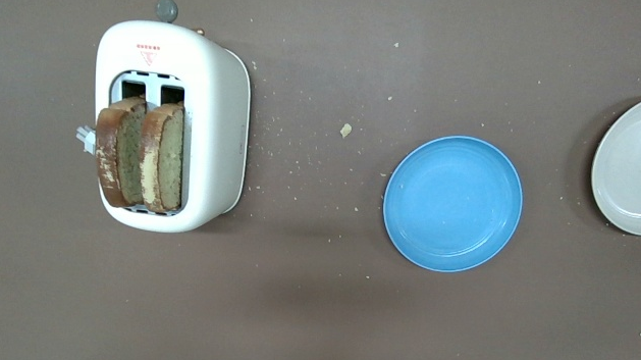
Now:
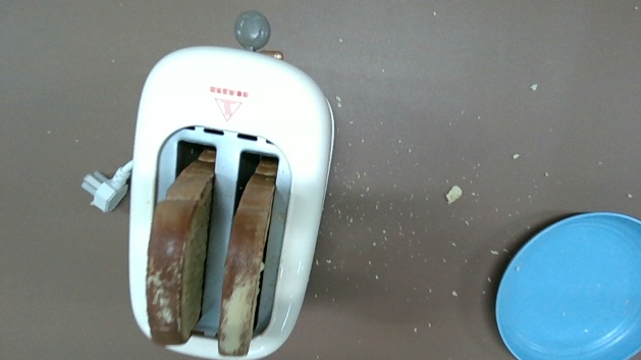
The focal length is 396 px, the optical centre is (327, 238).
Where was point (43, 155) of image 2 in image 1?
[49, 116]
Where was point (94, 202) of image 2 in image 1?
[85, 148]
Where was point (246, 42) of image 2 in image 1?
[162, 17]
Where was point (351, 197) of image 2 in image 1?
[270, 136]
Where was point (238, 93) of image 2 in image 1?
[154, 47]
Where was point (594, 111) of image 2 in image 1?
[445, 61]
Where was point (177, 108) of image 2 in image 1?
[118, 59]
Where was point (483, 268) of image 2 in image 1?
[376, 188]
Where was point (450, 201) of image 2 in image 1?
[344, 136]
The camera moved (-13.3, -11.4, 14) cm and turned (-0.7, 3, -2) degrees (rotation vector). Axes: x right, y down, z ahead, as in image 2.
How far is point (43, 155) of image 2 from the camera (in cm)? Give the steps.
Same point in image 1: (49, 116)
Lens distortion: small
Corrected for the turn = (49, 116) rotated by (0.7, -3, 2) degrees = (20, 95)
Disparity in y = 95 − 155 = -60 px
Pixels from centre = 95 − 238 = -143 px
Depth = (focal length × move down − pixels from centre × move ahead) / disparity = (396 × (-11.4) − (-143) × 14) / (-60) = (-4514.4 − (-2002)) / (-60) = -2512.4 / (-60) = 41.9 cm
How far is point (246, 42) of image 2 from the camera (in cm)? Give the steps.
Same point in image 1: (162, 17)
Lens distortion: small
Corrected for the turn = (162, 17) rotated by (0.7, -3, 2) degrees = (144, -1)
Disparity in x = 144 − 246 = -102 px
Pixels from centre = 144 − 327 = -183 px
Depth = (focal length × move right − pixels from centre × move ahead) / disparity = (396 × (-13.3) − (-183) × 14) / (-102) = (-5266.8 − (-2562)) / (-102) = -2704.8 / (-102) = 26.5 cm
